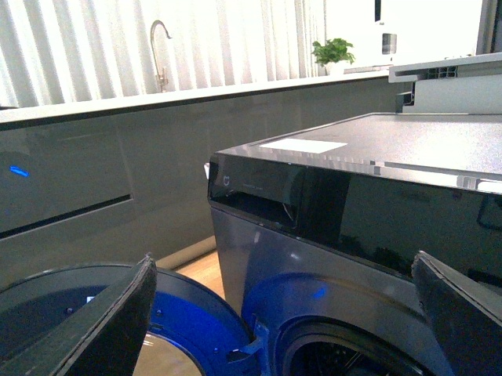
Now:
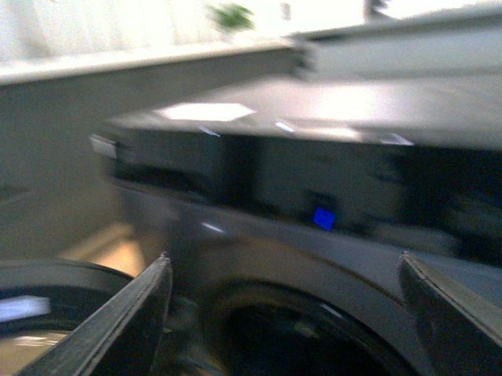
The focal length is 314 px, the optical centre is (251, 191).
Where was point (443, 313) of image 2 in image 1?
on the gripper
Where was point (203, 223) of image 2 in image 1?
[284, 251]
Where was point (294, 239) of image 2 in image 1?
[377, 281]
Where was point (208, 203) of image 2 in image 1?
[291, 232]
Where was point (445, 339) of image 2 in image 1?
on the gripper
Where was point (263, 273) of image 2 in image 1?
[339, 312]
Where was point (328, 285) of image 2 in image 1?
[412, 339]
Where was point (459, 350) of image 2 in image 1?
on the gripper
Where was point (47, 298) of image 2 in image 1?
hidden
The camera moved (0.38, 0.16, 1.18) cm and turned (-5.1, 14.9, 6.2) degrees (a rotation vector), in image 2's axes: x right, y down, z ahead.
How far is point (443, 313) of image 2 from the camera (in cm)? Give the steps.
Match in image 1: it moves with the camera, so can't triangulate
Depth by eye ~ 7.9 cm
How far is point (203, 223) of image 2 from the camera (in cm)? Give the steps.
Match in image 1: (284, 251)
Lens distortion: small
Without the rotation = (284, 251) rotated by (5.1, -14.9, -6.2) degrees = (207, 223)
Shift in x = 207 - 203 = 4 px, too small to triangulate
Depth by eye ~ 41.0 cm
